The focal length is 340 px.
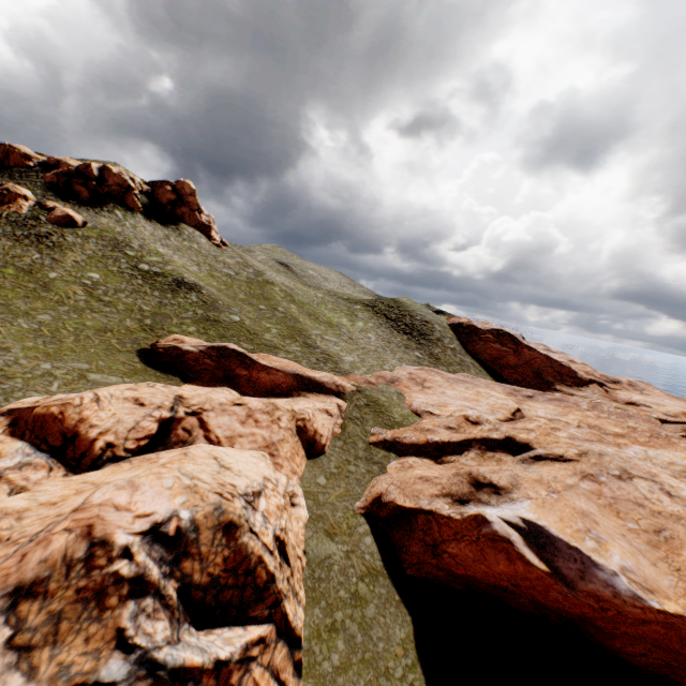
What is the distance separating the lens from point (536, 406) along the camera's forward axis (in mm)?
42656

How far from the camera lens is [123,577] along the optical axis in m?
10.2

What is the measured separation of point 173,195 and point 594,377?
259 ft

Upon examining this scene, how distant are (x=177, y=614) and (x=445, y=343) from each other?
5182cm

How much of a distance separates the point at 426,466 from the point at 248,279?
38.6 metres

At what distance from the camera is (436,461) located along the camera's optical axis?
27172mm

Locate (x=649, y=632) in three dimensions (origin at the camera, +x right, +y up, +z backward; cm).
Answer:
(1427, -1352, -1600)

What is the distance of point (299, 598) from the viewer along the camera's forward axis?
1606cm

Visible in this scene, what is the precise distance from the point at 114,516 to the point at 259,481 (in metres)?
6.04

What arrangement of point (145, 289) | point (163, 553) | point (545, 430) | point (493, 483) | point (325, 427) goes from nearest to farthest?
1. point (163, 553)
2. point (493, 483)
3. point (325, 427)
4. point (545, 430)
5. point (145, 289)

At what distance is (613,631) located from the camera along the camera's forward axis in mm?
16609

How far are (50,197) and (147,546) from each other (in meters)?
52.2

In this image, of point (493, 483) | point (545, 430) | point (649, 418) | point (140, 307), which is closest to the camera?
point (493, 483)

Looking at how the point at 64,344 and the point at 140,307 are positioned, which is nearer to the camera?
the point at 64,344

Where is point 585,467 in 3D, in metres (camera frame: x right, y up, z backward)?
(17.54, -9.02, -24.78)

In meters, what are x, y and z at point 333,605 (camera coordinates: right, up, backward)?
(-0.44, -12.74, -16.67)

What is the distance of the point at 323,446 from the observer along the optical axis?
85.4ft

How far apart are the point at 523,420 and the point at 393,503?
57.3 ft

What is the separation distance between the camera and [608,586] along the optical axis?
51.8ft

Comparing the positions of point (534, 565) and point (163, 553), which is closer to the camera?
point (163, 553)

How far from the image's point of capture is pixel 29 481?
15461 mm

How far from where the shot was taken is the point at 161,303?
3641 centimetres

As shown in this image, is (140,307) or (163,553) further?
(140,307)
